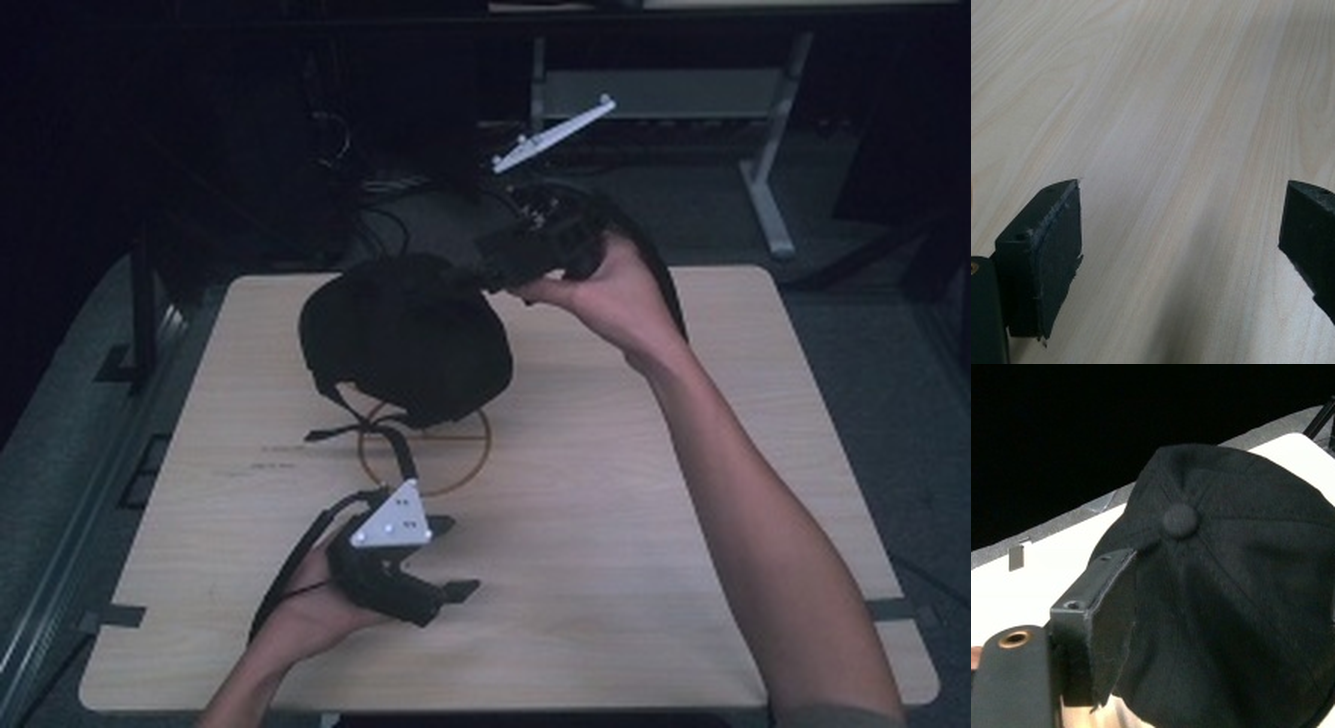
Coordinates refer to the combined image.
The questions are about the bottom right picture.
How wide is the top button seen at column 1180, row 520, so I know how far to open the claw, in centimetres? Format: JSON
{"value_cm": 1.5}
Estimate the true distance between the crown seen at column 1230, row 591 and the top button seen at column 1180, row 520. Answer in centimetres. Format: JSON
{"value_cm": 3.7}
How far into the scene is the crown seen at column 1230, row 591, counting from the camera, in centimetres? Format: JSON
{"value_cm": 14.1}
